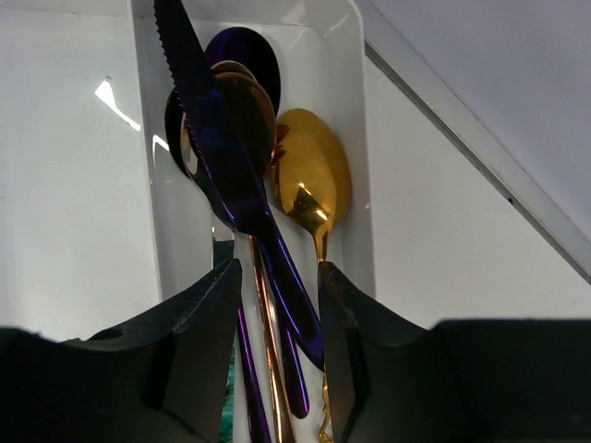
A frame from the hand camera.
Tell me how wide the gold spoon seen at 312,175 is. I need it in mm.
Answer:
40 mm
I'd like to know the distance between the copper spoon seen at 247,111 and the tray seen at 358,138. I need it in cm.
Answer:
5.7 cm
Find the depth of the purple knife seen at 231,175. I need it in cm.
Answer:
14.9 cm
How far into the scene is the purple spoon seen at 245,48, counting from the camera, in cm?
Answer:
16.7 cm
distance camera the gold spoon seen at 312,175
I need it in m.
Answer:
0.186 m
